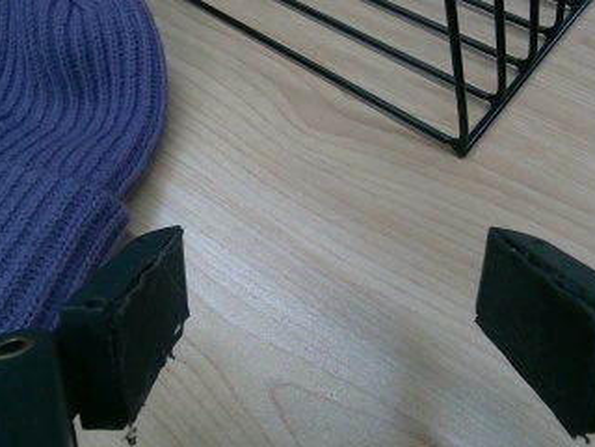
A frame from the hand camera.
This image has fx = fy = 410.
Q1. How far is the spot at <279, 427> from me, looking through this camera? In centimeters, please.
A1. approx. 11.9 centimeters

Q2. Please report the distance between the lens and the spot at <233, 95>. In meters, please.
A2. approx. 0.186 meters

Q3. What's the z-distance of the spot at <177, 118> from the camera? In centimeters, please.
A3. approx. 18.0 centimeters

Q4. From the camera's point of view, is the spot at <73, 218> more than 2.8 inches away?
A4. yes

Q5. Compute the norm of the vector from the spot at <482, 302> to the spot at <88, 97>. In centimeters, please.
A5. approx. 17.2 centimeters

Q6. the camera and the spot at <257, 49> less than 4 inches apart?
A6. no

